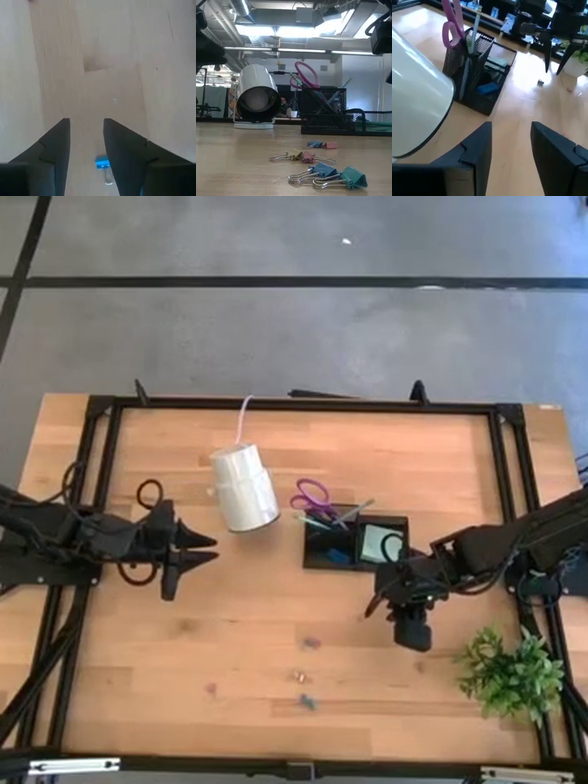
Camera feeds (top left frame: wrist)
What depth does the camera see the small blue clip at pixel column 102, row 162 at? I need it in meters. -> 0.148 meters.
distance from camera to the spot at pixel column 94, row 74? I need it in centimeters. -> 15.2 centimeters.
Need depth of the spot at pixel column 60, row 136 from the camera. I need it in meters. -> 0.073 meters.
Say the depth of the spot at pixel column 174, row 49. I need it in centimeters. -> 14.4 centimeters.
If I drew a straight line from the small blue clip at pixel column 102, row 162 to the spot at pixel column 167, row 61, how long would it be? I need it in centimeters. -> 9.7 centimeters.
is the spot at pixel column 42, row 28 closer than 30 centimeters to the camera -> Yes.
